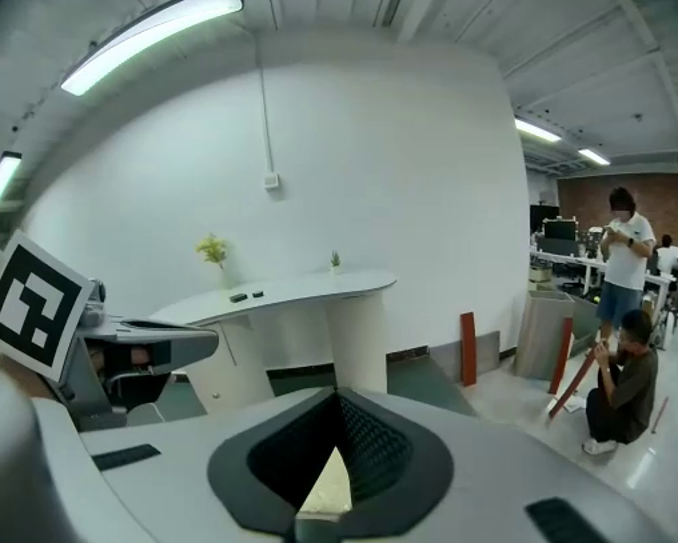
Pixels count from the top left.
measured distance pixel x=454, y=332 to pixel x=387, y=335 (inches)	22.0
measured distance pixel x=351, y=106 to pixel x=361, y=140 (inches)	9.7
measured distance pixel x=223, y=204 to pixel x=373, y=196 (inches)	35.9
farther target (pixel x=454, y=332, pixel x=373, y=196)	pixel x=454, y=332
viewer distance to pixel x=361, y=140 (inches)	44.5
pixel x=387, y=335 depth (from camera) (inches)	53.1
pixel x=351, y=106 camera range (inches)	42.8
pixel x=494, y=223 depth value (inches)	50.5
